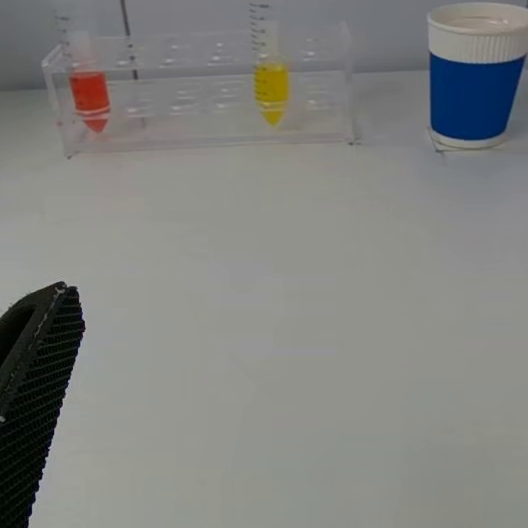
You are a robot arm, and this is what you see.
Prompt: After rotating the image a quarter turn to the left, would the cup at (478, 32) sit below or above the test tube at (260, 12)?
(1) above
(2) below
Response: (1)

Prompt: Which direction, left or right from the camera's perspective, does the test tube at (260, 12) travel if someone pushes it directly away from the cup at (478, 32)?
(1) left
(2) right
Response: (1)

